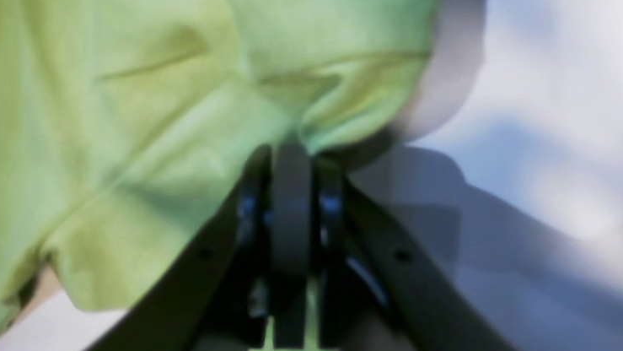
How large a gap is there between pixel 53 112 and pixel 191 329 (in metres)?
0.126

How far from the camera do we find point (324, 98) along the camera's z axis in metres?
0.110

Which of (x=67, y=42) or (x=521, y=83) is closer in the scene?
(x=521, y=83)

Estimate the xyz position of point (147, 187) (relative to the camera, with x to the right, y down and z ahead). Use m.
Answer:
(-0.053, 0.004, 0.148)

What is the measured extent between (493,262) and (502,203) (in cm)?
1.6

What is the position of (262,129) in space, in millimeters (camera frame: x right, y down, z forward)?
(-13, -12, 124)

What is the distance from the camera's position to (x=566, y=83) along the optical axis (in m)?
0.097

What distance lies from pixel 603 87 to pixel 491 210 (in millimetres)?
34

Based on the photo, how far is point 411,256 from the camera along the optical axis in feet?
0.267

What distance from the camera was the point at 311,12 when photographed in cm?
10.5

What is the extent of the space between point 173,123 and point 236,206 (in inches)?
2.16

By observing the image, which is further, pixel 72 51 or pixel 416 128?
pixel 72 51

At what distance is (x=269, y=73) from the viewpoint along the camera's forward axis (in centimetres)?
11.4

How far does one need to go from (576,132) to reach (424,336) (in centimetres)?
6.2

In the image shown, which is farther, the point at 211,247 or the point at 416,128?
the point at 416,128

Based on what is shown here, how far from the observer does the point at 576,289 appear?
107mm

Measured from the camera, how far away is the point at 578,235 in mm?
104

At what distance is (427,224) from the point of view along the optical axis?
11.9 centimetres

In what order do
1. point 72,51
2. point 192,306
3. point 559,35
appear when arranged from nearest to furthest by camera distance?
point 192,306, point 559,35, point 72,51

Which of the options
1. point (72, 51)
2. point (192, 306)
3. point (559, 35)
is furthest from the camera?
point (72, 51)

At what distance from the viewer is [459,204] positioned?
0.114 m

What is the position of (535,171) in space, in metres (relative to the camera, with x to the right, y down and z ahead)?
(0.050, -0.001, 0.104)
